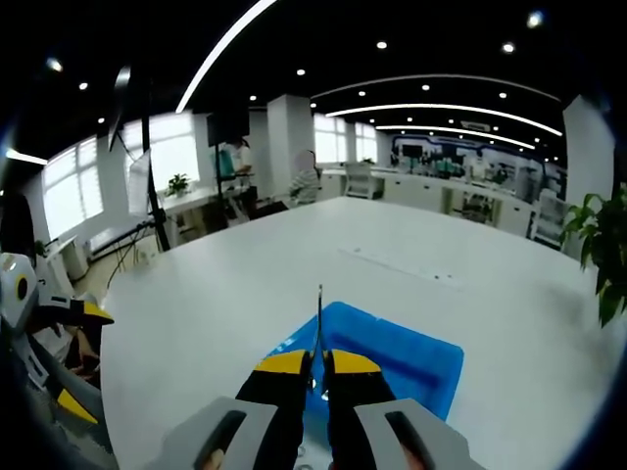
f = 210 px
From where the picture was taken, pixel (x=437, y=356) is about 17.1 cm away.
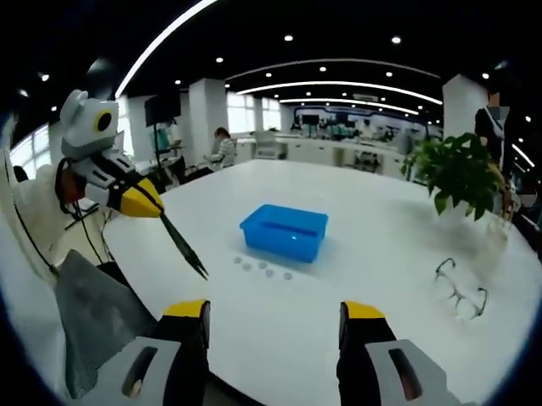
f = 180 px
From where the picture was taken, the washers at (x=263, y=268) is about 32.8 cm away.
